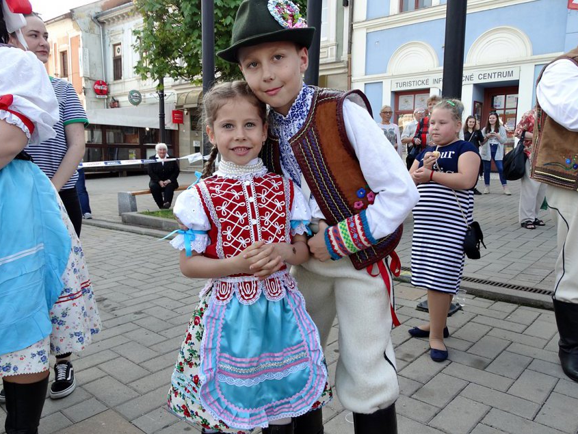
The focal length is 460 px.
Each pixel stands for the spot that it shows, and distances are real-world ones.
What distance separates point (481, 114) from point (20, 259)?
14.6m

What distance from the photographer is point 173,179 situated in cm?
919

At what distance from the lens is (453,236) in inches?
112

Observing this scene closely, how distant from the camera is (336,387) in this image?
1749 millimetres

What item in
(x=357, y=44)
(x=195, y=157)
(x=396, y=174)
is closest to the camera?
(x=396, y=174)

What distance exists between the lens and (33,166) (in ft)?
5.68

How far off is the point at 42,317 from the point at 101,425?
2.80ft

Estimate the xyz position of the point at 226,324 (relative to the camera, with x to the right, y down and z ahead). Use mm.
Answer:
(-216, 369, 1561)

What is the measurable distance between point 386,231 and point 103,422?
170 centimetres

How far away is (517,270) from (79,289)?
13.5 feet

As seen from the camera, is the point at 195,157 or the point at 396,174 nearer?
the point at 396,174

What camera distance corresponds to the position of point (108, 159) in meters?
18.9

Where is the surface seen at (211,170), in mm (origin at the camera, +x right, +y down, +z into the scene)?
(-303, -181, 1783)

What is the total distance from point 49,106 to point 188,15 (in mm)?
7095

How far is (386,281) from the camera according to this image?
5.54 ft

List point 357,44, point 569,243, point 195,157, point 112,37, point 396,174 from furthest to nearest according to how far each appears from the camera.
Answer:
point 112,37, point 357,44, point 195,157, point 569,243, point 396,174

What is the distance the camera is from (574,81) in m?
2.34

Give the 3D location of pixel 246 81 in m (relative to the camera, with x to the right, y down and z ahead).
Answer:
(-0.15, -0.49, 1.64)

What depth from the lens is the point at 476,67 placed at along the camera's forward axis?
44.0 ft

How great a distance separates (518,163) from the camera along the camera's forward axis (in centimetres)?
568

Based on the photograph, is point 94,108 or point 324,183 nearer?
point 324,183

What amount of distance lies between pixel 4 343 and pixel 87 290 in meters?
0.52

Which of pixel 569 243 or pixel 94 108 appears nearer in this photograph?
pixel 569 243
